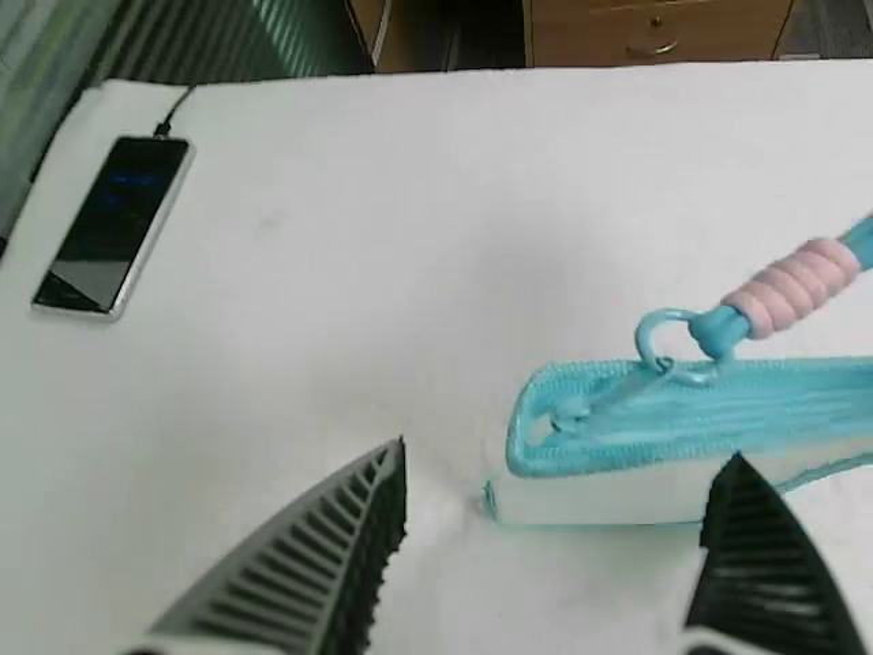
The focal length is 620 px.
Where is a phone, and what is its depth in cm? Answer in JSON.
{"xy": [109, 225], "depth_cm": 42.9}
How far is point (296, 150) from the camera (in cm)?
43.2
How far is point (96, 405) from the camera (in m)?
0.390
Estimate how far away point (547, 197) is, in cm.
39.2
